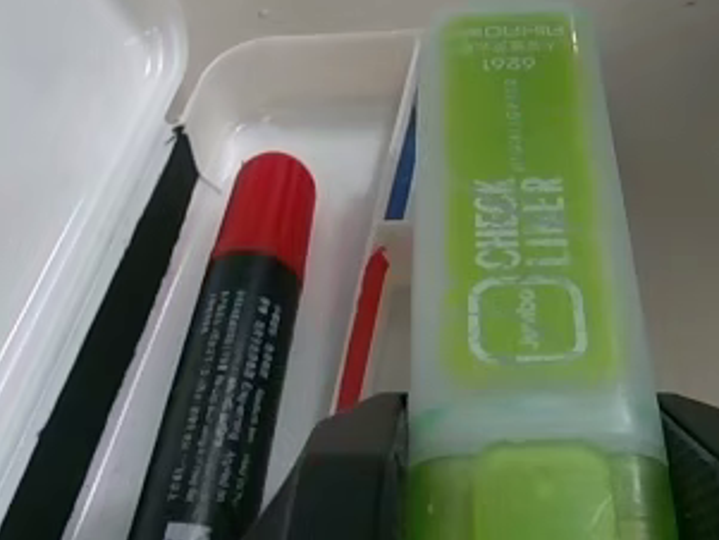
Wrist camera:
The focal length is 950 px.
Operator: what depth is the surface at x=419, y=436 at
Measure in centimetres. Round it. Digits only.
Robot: 9
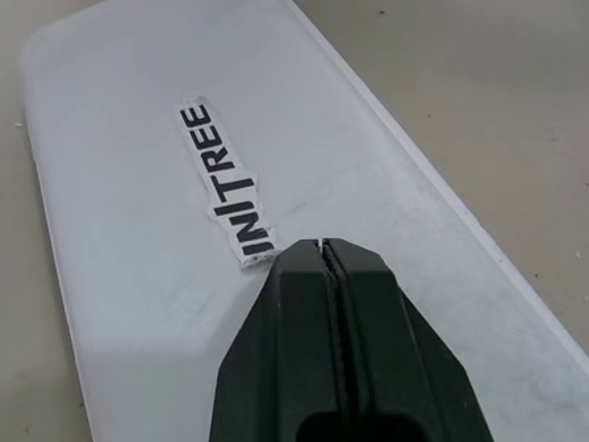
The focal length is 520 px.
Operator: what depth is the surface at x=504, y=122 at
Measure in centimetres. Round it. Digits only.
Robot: 14
